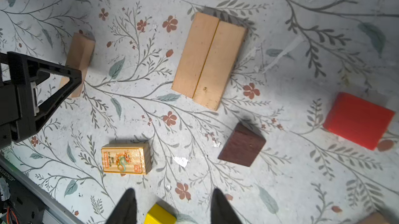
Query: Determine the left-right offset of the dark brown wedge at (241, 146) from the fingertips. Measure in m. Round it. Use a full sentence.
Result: Laterally, the dark brown wedge at (241, 146) lies away from the gripper tips by 0.06 metres right.
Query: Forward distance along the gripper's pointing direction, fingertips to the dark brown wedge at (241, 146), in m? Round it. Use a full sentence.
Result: Along the gripper's pointing direction, the dark brown wedge at (241, 146) lies ahead of the fingertips by 0.08 metres.
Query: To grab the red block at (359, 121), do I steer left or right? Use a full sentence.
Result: The red block at (359, 121) is positioned to the gripper's right.
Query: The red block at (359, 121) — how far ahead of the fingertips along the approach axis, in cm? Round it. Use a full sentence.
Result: Counting only the direction the gripper points, the red block at (359, 121) is ahead of the jaw tips by 6 centimetres.
